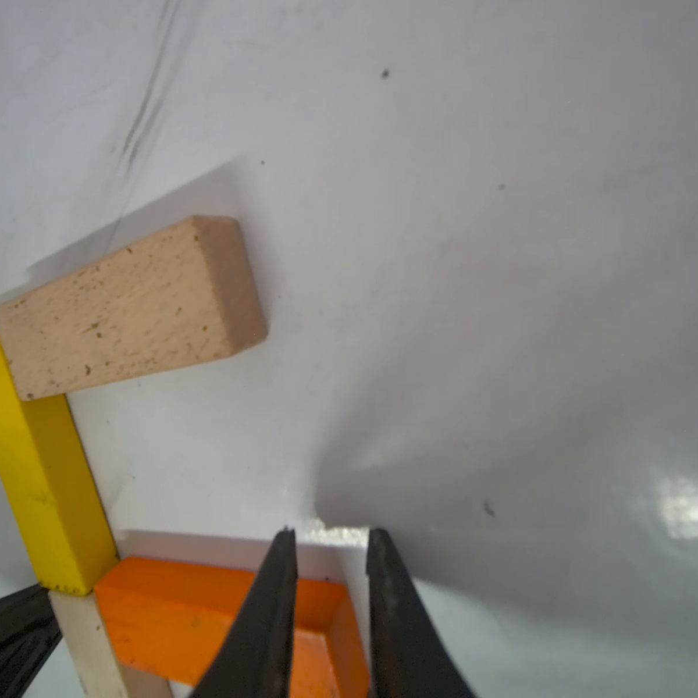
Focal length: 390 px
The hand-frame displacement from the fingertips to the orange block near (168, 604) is 47mm to the left, 28mm down and 6mm forward.
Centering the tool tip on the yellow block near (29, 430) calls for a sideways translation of 96mm to the left.
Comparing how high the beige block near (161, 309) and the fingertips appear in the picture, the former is higher.
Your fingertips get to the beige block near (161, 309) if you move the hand 39mm to the left, 53mm up and 19mm forward.
